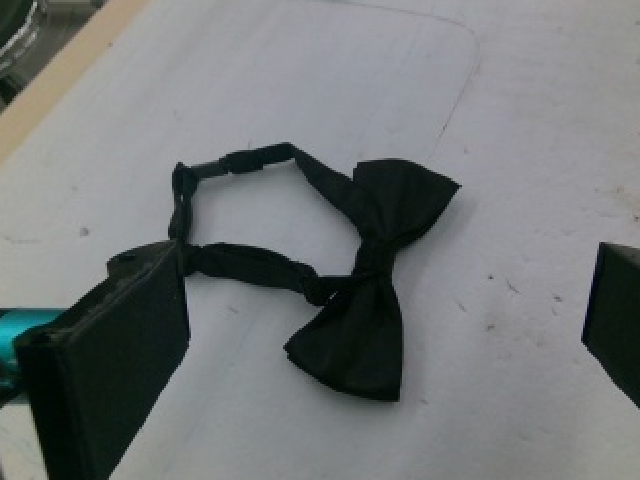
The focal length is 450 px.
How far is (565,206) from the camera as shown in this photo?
179 mm

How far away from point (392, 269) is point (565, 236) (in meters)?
0.070

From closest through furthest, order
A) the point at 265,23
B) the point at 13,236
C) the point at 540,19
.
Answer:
the point at 540,19 < the point at 13,236 < the point at 265,23

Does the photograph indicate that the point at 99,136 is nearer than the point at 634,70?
No

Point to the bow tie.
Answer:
(368, 290)

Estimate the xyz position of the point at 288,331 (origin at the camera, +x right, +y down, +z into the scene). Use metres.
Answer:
(-0.013, 0.038, 0.186)

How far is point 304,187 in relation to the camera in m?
0.216

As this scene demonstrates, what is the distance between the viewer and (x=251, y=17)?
28.5 centimetres

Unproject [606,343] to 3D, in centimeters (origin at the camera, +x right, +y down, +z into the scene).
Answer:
(4.8, 1.8, 7.3)

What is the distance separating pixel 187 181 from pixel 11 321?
162mm

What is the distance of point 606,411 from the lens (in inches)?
5.68

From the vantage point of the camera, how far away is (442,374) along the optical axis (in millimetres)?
163

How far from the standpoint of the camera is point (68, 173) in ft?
0.864

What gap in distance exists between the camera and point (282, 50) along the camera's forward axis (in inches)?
10.41

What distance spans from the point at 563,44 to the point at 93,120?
0.270 m

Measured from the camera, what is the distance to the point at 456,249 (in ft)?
0.600

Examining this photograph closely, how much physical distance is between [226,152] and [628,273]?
0.667 feet

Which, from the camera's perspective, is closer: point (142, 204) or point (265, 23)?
point (142, 204)
